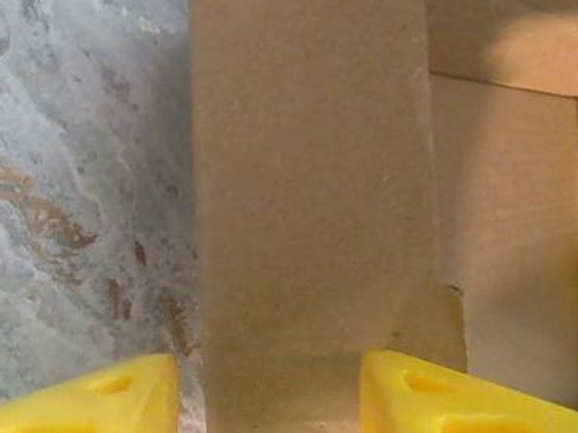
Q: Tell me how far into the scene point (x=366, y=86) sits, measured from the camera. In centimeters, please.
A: Approx. 10 cm
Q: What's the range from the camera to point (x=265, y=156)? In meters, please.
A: Approx. 0.10 m
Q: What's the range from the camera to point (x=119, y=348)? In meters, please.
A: Approx. 0.12 m
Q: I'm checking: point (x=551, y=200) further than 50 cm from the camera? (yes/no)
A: No
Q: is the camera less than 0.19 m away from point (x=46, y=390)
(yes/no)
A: Yes
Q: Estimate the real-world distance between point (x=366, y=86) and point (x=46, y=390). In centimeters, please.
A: Approx. 6 cm
